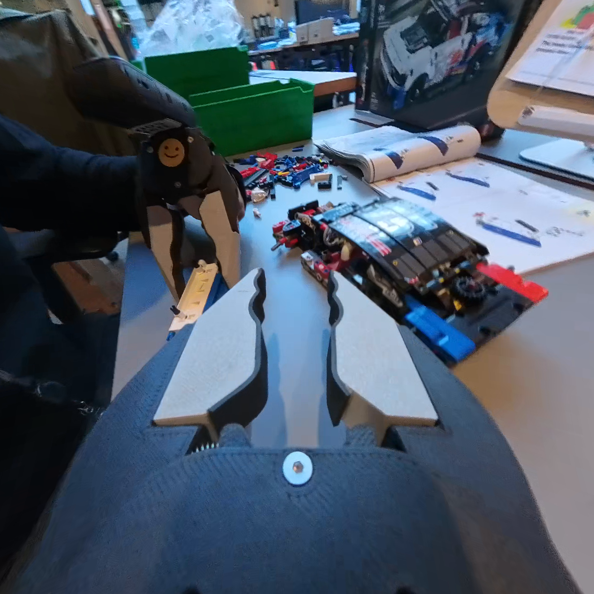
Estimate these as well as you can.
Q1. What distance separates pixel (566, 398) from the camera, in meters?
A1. About 0.161 m

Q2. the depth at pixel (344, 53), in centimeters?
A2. About 274.6 cm

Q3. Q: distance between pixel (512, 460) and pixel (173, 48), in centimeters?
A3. About 95.0 cm

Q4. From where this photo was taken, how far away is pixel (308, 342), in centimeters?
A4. About 21.3 cm

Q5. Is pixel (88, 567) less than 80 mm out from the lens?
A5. Yes

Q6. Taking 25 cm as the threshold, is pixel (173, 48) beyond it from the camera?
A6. Yes

